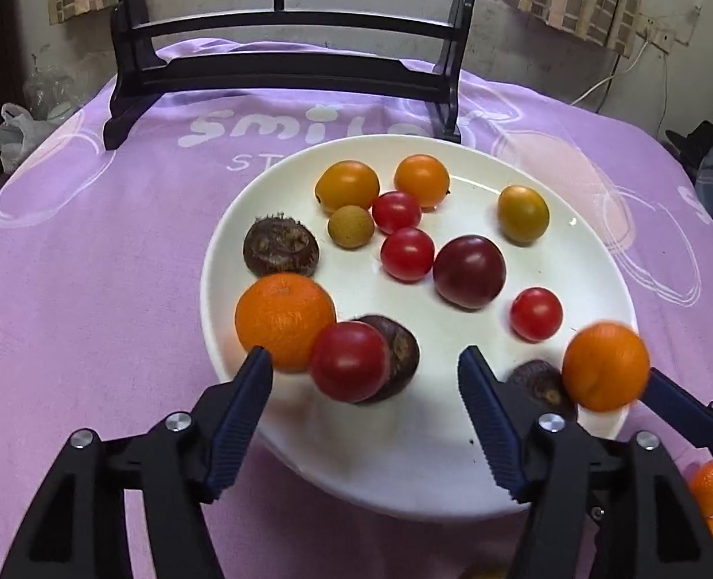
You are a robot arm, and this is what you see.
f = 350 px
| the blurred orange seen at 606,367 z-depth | 12 cm. |
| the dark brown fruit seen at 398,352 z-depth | 15 cm. |
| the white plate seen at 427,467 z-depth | 14 cm. |
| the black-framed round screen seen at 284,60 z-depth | 29 cm. |
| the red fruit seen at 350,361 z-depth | 12 cm. |
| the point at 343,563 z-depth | 12 cm. |
